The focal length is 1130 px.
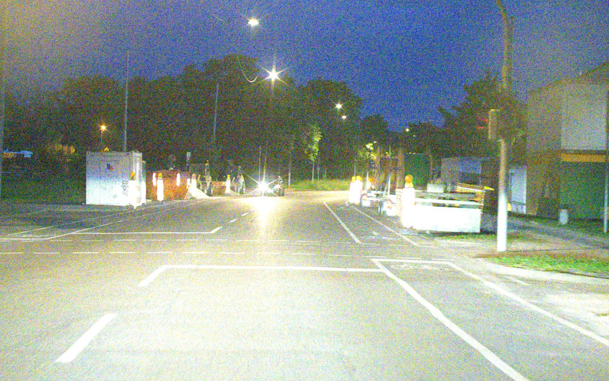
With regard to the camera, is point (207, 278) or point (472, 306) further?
point (207, 278)

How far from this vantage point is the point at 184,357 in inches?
363

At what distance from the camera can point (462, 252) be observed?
2242 centimetres

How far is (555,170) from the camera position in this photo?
47.2 meters

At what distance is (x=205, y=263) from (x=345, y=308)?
5.82 m

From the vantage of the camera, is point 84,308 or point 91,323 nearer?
point 91,323

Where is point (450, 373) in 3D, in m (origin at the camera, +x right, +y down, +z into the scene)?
(1.10, 1.38, 8.61)

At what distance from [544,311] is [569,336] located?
202 cm

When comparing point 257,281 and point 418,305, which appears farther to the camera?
point 257,281

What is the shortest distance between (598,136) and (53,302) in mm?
35078

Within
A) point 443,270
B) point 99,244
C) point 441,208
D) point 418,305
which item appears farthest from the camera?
point 441,208

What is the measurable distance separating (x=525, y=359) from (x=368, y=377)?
5.89 ft

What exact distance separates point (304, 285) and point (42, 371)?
21.3ft

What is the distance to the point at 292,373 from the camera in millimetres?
8481

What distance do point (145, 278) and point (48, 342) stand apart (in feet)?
18.3

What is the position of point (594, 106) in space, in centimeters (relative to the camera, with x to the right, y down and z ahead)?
(1138, -327, 4461)

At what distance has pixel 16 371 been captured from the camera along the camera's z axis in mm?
8481

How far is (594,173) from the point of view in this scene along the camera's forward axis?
1760 inches

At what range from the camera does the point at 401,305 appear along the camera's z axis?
42.6 ft

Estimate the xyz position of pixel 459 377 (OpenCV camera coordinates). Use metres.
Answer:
(1.16, 1.39, 8.51)

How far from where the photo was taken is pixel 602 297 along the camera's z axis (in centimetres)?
1513

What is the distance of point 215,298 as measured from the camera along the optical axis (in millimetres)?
13163

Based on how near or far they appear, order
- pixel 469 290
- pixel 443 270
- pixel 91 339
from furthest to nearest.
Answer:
1. pixel 443 270
2. pixel 469 290
3. pixel 91 339
